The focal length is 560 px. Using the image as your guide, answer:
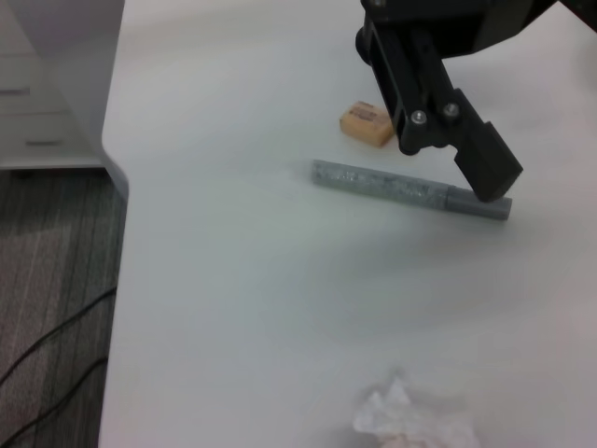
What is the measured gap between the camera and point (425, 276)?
0.944 ft

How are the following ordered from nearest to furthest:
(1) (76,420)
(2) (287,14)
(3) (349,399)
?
(3) (349,399)
(2) (287,14)
(1) (76,420)

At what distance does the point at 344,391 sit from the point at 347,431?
18 millimetres

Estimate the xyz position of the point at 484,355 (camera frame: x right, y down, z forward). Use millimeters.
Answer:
(81, 59, 257)

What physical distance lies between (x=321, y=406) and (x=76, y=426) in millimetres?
1042

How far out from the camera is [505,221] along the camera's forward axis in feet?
0.997

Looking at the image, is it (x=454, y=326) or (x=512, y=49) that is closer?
(x=454, y=326)

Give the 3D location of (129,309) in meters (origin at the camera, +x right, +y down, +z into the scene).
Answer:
(-0.093, 0.045, 0.301)

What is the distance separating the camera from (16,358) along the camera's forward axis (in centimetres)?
124.2

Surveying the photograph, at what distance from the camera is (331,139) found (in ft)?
1.200

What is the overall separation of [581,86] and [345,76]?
0.508 feet

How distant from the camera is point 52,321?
1.296 meters

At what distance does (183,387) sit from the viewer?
0.267 meters

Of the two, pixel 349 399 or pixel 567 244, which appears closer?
pixel 349 399

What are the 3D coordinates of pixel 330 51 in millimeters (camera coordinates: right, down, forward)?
(20, -131, 430)

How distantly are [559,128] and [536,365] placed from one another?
0.528ft

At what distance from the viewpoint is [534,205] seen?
0.308m

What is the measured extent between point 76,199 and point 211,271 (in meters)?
1.354

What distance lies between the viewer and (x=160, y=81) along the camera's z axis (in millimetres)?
434

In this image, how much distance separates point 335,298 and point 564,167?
15.4cm

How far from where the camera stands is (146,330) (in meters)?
0.290

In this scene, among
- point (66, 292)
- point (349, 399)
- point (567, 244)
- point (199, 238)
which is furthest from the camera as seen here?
point (66, 292)

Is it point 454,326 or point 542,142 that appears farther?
point 542,142
